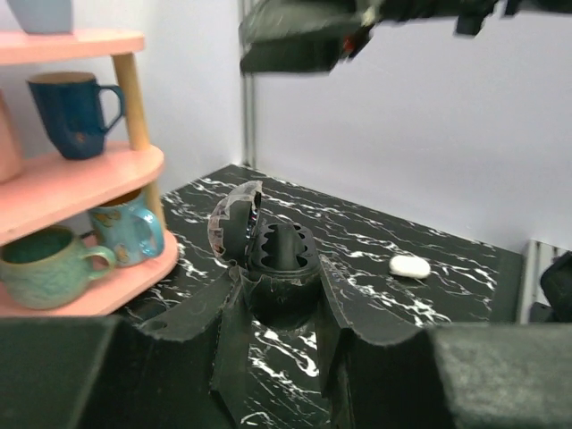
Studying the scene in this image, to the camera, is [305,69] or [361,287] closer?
[305,69]

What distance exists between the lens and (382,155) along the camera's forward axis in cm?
81.0

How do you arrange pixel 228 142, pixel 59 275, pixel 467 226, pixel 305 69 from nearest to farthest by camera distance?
pixel 305 69, pixel 59 275, pixel 467 226, pixel 228 142

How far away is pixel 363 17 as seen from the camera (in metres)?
0.23

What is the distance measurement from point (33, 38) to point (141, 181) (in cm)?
19.2

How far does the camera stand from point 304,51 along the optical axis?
0.919 feet

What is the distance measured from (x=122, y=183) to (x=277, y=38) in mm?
309

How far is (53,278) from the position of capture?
17.64 inches

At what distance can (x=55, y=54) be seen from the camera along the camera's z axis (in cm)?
34.4

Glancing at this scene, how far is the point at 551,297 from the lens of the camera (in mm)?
431

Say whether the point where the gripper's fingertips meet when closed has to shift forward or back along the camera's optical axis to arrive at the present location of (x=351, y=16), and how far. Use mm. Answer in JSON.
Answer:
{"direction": "forward", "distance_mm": 79}

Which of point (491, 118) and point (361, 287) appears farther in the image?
point (491, 118)

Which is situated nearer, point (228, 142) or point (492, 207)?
point (492, 207)

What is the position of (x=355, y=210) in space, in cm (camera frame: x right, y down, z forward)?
(15.6, -1.7, 79.9)

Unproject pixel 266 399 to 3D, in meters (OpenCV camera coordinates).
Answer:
(-0.024, 0.216, 0.413)

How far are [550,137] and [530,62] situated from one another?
5.45 inches

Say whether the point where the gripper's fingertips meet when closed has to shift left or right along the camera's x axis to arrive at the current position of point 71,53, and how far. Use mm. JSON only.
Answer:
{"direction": "left", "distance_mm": 220}

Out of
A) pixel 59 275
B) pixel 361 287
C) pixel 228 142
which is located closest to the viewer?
pixel 59 275

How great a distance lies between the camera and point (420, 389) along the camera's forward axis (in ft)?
0.10

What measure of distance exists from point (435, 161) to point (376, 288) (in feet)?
1.11

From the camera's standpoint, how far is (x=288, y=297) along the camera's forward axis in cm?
10.5

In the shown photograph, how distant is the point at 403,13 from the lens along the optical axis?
0.27 metres

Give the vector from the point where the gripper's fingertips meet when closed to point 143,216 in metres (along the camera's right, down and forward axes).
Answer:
(-0.208, -0.021, 0.358)

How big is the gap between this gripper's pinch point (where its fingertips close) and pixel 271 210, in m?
0.64

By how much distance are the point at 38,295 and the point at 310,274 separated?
1.580 ft

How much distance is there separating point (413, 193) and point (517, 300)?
0.32 metres

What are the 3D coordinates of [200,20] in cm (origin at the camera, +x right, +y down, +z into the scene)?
(-18.9, -43.1, 75.3)
